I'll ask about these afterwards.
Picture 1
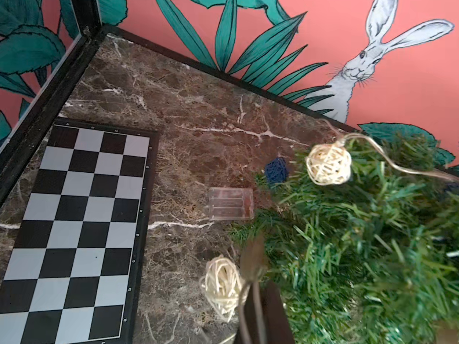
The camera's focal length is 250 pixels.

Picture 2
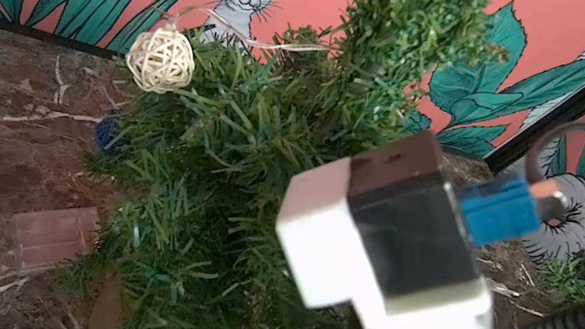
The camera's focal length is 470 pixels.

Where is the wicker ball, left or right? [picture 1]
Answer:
right
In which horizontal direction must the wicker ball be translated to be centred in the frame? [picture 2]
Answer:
right
